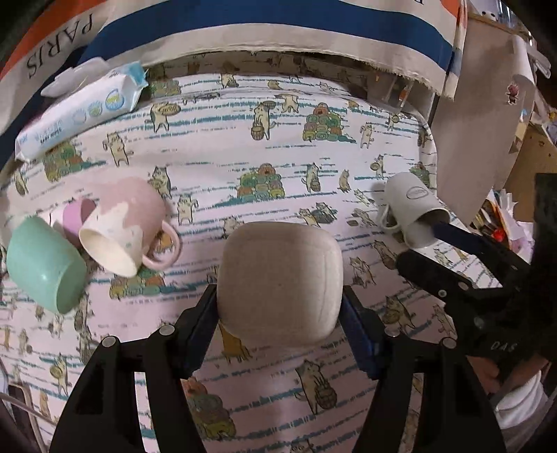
- the spot at pixel <421, 138> camera range: 15 in
- the spot at pixel <454, 229> camera range: 6 in
- the spot at pixel <220, 382> camera range: 6 in
- the spot at pixel <203, 215> camera range: 11 in
